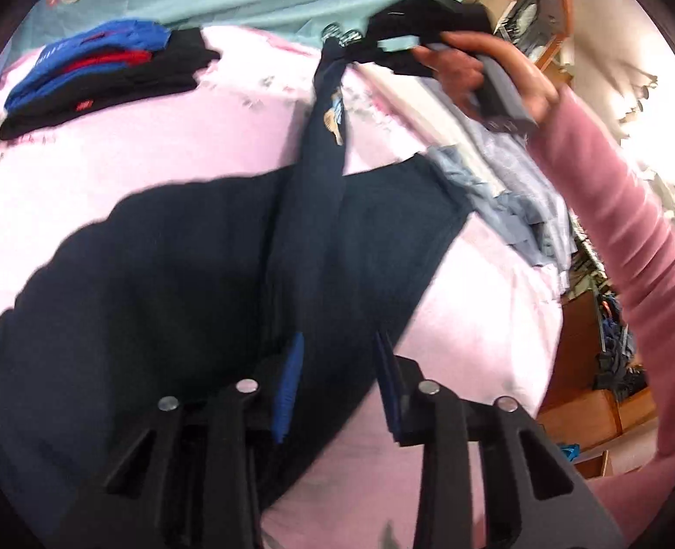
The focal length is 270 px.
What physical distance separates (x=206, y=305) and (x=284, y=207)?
8.7 centimetres

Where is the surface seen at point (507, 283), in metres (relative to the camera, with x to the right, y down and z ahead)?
(0.223, 0.012, 0.300)

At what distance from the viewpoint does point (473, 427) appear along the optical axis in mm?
62

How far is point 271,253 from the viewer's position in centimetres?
16.1

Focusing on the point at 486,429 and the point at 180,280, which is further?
the point at 180,280

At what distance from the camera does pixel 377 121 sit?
0.44 m

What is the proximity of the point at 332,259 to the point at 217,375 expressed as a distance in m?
0.11

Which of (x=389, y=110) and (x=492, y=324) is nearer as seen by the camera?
(x=492, y=324)

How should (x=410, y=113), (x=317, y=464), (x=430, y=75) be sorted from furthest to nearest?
(x=410, y=113) → (x=430, y=75) → (x=317, y=464)

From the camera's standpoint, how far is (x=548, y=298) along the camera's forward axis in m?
0.33

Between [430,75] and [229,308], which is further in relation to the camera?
[430,75]

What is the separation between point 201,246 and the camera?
143 millimetres

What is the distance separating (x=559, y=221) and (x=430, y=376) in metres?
0.54

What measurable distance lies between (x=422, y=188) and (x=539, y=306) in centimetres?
23.9

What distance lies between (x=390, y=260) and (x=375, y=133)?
29.1cm

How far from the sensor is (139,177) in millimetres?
164

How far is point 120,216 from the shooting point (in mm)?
124

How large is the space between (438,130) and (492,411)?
598 millimetres

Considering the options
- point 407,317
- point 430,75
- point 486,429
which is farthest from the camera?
point 430,75

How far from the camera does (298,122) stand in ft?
1.01

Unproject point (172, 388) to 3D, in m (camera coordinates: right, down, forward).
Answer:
(-0.078, 0.055, 0.101)

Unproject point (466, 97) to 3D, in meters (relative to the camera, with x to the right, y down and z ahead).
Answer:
(0.101, -0.137, 0.157)

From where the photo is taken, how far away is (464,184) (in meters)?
0.43
